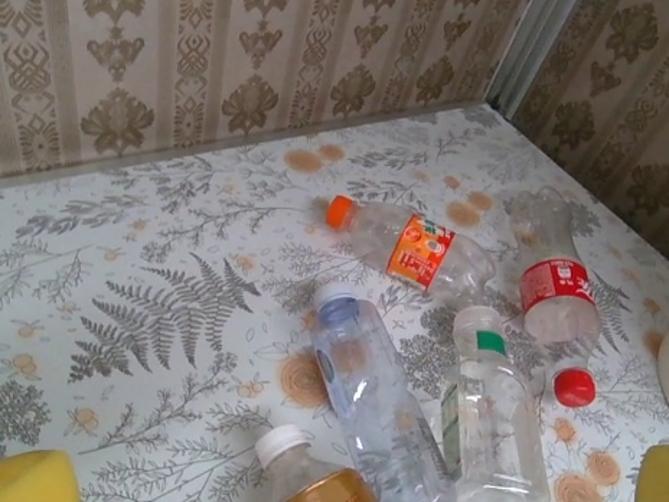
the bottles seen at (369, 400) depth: 38 centimetres.
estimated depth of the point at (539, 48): 79 centimetres.
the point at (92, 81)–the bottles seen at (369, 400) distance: 36 centimetres.
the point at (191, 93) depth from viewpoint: 56 centimetres.
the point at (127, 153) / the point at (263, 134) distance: 15 centimetres.
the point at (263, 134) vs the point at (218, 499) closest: The point at (218, 499).
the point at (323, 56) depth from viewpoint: 63 centimetres.
